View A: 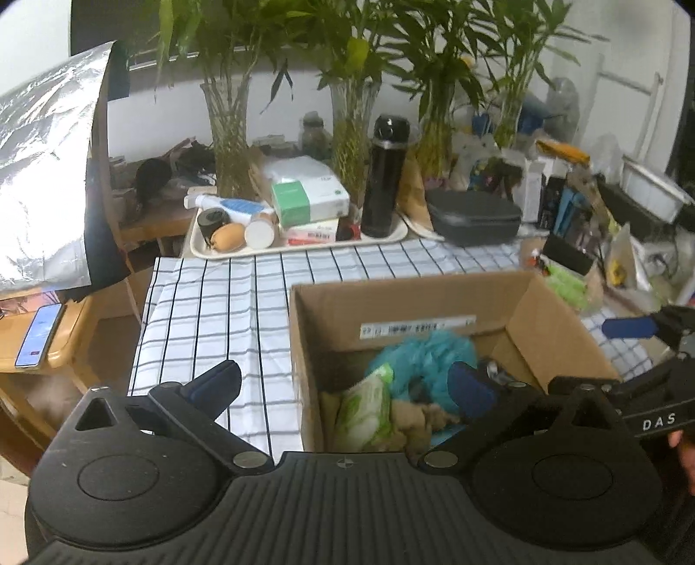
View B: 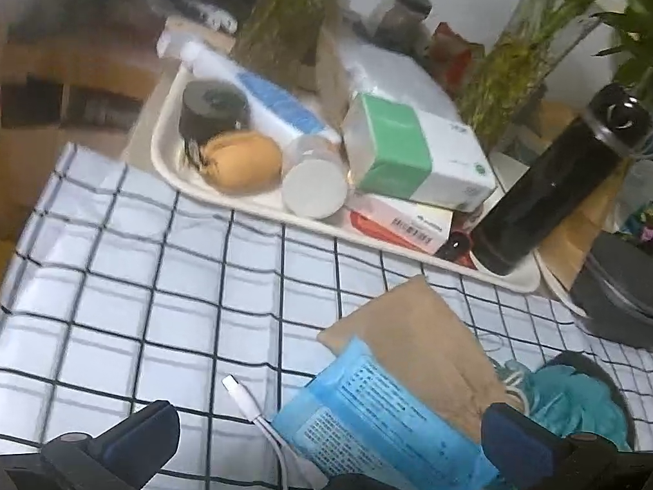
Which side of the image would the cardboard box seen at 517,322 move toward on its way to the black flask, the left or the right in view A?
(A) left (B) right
(A)
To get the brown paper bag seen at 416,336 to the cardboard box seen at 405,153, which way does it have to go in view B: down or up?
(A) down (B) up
(B)
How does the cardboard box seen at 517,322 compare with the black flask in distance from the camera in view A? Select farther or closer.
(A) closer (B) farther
(A)
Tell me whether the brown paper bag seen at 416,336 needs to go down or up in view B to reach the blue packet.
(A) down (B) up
(A)
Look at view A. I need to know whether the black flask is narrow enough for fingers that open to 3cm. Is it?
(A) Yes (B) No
(B)
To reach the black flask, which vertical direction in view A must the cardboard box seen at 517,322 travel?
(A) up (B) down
(A)
